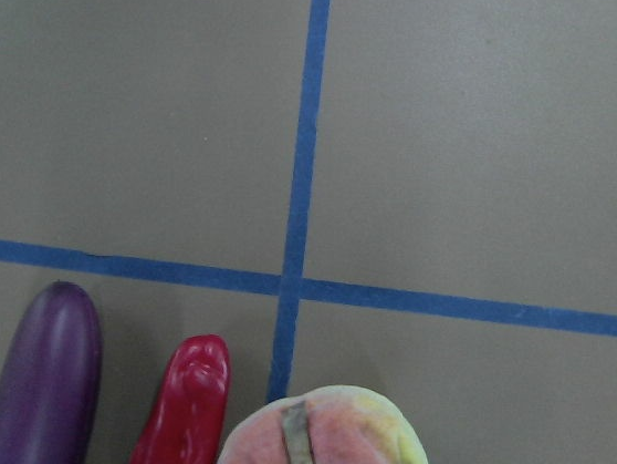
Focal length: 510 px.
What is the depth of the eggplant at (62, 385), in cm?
20.5
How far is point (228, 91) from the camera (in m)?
0.27
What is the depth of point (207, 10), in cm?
27.3
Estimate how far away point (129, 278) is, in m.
0.25
